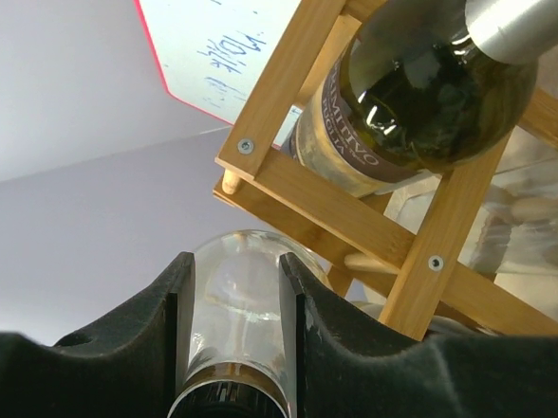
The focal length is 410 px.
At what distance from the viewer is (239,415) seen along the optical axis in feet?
0.284

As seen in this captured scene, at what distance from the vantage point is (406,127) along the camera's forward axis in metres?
0.161

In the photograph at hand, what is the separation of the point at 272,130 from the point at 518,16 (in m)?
0.102

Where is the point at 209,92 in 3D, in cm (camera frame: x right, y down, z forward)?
(-9.7, -16.1, 56.7)

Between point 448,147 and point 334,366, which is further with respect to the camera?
point 448,147

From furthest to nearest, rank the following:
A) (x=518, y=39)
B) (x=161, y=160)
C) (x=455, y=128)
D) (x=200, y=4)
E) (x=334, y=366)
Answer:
(x=161, y=160)
(x=200, y=4)
(x=455, y=128)
(x=518, y=39)
(x=334, y=366)

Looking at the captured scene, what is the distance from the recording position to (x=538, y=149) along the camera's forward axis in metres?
0.249

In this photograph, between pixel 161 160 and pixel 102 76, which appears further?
pixel 161 160

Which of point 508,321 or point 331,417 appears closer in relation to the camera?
point 331,417

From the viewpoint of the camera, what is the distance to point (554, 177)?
219 mm

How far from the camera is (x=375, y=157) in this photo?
0.179 meters

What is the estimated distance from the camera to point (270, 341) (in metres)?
0.136

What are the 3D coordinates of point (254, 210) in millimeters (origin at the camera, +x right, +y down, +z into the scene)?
(-18, 1, 297)

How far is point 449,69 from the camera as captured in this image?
0.142 m

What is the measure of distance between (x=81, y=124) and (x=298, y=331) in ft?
2.254

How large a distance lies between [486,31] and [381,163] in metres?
0.066

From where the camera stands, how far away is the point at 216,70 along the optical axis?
476 millimetres

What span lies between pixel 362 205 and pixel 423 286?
0.047 metres

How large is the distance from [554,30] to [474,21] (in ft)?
0.067

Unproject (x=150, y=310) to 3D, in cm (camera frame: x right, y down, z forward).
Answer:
(-2.8, 2.2, 8.8)

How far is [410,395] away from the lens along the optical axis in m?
0.046

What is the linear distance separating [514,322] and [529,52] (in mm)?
139

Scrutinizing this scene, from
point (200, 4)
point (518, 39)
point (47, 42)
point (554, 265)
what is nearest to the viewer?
point (518, 39)
